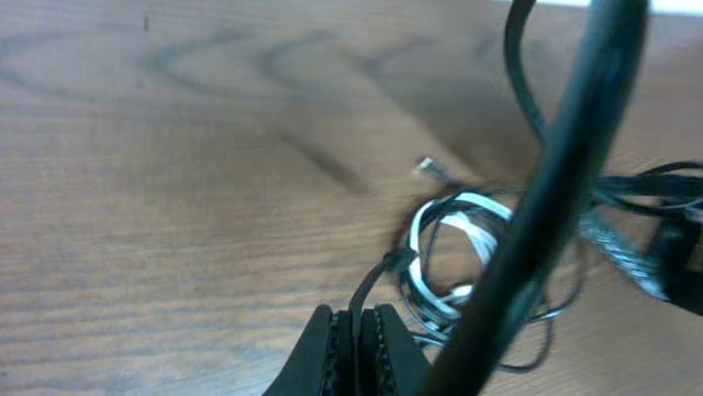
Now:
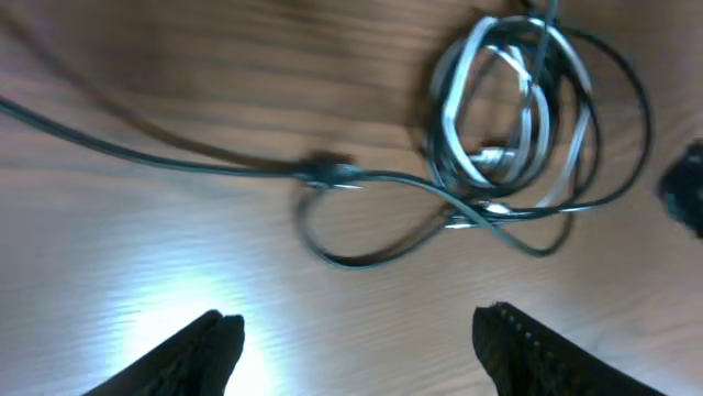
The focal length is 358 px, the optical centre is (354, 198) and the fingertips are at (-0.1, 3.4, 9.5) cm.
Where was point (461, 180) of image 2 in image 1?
[441, 317]
